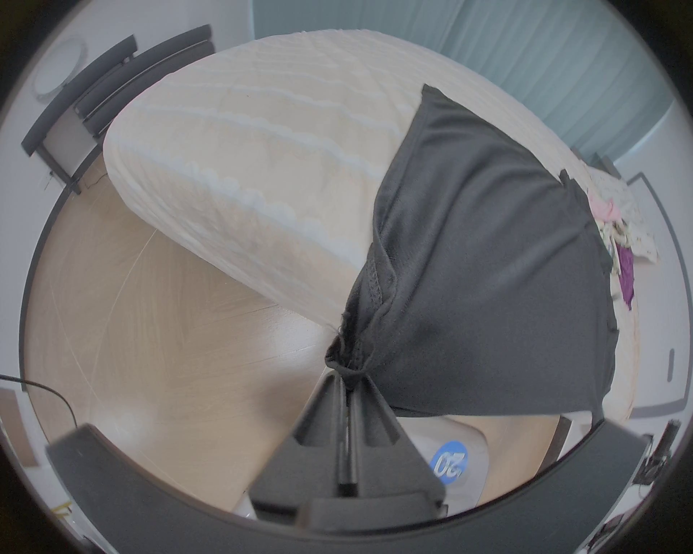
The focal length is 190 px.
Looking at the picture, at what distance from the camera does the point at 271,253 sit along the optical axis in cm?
15.7

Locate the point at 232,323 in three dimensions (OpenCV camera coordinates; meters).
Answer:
(-0.318, 0.132, 0.475)

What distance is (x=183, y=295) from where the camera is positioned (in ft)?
1.547

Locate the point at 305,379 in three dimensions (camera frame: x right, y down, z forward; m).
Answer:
(-0.109, 0.277, 0.461)

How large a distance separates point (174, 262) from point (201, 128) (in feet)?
1.844

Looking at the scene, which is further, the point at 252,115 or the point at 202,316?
the point at 202,316

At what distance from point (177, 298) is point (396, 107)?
0.716 metres

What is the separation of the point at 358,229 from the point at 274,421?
0.555 m

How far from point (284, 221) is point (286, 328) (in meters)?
0.418

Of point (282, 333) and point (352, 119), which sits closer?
point (352, 119)

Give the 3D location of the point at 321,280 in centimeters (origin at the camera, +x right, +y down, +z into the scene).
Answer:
(-2.0, 0.3, 15.5)

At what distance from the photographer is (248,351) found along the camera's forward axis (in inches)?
18.08

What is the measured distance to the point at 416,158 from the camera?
15.0 cm

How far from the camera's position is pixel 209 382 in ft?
1.361

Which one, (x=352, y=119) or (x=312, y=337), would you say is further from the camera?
(x=312, y=337)

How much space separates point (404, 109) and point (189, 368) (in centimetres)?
75.8

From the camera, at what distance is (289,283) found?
0.194 m

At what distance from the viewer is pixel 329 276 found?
14.8 cm

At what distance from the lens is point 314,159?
0.463 ft

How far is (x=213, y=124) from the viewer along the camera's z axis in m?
0.141

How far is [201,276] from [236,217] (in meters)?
0.508

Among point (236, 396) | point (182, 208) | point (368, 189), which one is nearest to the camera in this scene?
point (368, 189)

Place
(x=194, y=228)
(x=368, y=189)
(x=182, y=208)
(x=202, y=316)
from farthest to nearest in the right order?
1. (x=202, y=316)
2. (x=194, y=228)
3. (x=182, y=208)
4. (x=368, y=189)
